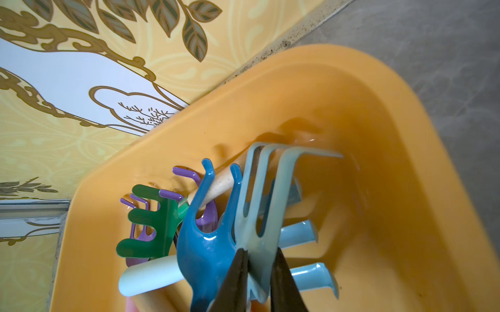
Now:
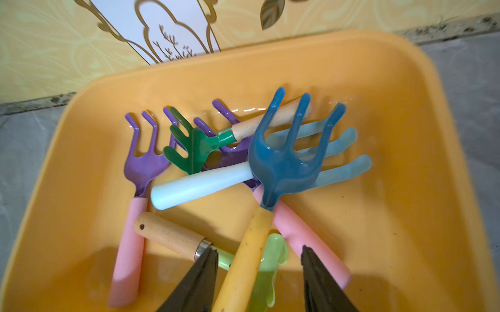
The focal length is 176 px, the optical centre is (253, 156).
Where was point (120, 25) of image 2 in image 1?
[94, 117]
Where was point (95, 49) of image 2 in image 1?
[92, 141]
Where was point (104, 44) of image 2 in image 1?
[94, 135]
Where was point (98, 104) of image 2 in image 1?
[91, 191]
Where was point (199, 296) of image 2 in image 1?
on the gripper
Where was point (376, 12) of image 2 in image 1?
out of view
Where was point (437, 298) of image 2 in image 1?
out of view
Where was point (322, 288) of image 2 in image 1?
on the gripper
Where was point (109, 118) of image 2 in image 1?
[105, 198]
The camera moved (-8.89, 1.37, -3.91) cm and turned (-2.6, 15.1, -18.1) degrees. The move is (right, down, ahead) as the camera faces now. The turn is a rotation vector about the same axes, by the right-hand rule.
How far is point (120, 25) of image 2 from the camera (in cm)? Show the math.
In image 1: (94, 117)
Lens distortion: small, but non-square pixels can throw off triangulation
Estimated depth: about 22.2 cm
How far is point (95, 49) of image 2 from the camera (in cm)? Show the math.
In image 1: (92, 141)
Lens distortion: small, but non-square pixels can throw off triangulation
Estimated depth: about 25.4 cm
